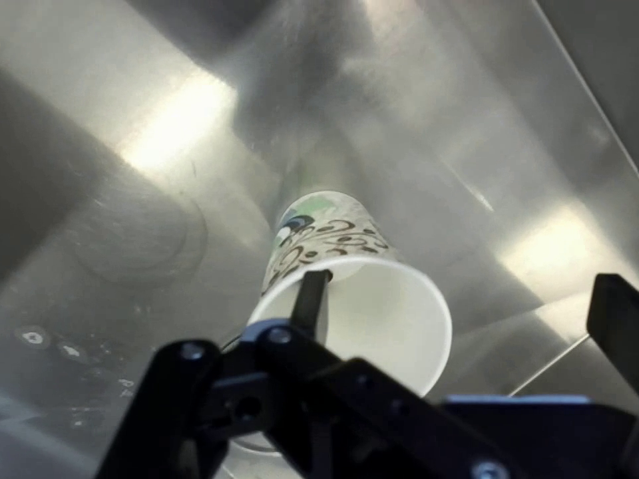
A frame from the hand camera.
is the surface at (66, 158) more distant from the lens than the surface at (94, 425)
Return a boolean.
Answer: false
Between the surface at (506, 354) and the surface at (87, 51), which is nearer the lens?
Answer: the surface at (87, 51)
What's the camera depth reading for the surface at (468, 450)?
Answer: 2.8 inches
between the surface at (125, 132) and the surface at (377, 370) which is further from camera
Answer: the surface at (125, 132)
